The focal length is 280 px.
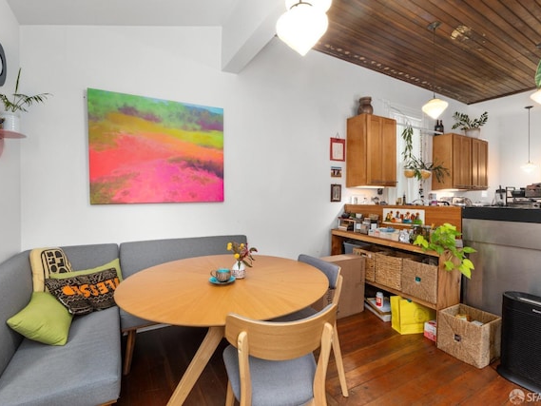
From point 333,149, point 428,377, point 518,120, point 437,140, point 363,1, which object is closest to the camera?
point 428,377

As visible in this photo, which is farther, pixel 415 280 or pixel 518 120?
pixel 518 120

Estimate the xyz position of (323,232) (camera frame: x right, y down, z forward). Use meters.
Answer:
(0.71, 0.39, 3.66)

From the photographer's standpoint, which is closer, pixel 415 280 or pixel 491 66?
pixel 415 280

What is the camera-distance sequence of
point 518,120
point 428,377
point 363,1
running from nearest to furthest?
point 428,377
point 363,1
point 518,120

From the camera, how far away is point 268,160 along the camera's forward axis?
3.22 meters

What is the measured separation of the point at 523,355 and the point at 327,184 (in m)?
2.40

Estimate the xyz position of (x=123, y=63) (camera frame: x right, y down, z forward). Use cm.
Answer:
(-132, -125, 246)

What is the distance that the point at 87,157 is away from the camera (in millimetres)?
2337

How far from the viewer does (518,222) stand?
2.22 metres

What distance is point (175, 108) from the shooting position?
2632mm

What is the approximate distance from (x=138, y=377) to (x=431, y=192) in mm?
5074

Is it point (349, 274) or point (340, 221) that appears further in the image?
point (340, 221)

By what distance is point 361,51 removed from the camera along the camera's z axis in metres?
3.54

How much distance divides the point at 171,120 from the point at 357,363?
8.69 feet

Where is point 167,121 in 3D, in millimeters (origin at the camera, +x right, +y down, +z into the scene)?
(-974, -775, 2602)

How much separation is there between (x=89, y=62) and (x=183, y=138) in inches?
37.6

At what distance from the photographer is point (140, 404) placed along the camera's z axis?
168 centimetres

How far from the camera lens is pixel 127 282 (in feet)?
5.56

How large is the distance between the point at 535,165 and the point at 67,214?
7.79 m

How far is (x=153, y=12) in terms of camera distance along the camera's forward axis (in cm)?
236

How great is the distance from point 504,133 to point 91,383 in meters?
8.06

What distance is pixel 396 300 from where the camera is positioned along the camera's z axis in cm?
275
